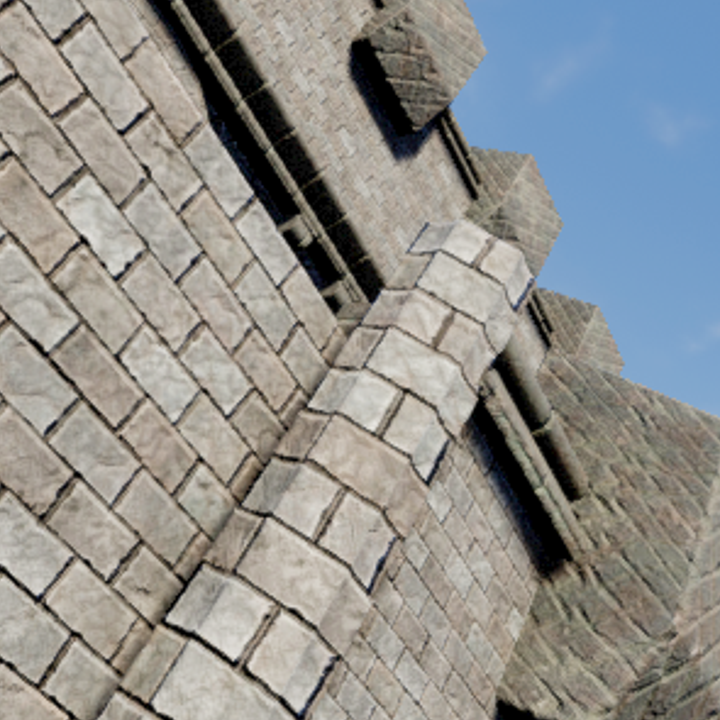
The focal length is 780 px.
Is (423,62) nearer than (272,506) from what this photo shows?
No

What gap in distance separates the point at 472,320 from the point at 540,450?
3.52ft

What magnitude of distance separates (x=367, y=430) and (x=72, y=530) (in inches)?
45.6

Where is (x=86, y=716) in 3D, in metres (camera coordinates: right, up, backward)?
(-0.94, -1.20, -2.68)

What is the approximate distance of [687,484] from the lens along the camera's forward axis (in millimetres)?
4259

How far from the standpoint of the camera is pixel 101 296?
2632 millimetres

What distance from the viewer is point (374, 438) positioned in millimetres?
3105

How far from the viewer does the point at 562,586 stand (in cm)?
416

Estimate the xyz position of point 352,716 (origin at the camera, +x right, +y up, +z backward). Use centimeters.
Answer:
(-5, -131, -308)

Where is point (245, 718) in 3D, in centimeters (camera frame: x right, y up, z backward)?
(-38, -112, -255)

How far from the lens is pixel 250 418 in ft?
10.5

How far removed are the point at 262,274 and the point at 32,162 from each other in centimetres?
108

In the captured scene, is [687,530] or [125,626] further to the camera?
[687,530]

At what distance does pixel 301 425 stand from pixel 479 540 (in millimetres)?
1094

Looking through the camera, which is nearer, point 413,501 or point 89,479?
point 89,479

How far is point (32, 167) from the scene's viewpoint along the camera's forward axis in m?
2.41

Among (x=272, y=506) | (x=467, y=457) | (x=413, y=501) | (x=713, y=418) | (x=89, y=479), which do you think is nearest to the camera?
(x=89, y=479)

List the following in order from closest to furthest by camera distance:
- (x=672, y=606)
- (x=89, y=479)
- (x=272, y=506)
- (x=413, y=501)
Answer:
1. (x=89, y=479)
2. (x=272, y=506)
3. (x=413, y=501)
4. (x=672, y=606)

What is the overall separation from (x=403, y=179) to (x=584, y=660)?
713cm

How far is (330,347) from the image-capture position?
3.55m

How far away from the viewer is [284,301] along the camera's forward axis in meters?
3.32

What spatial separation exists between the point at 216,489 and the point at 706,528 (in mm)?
2435

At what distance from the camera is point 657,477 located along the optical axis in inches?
172
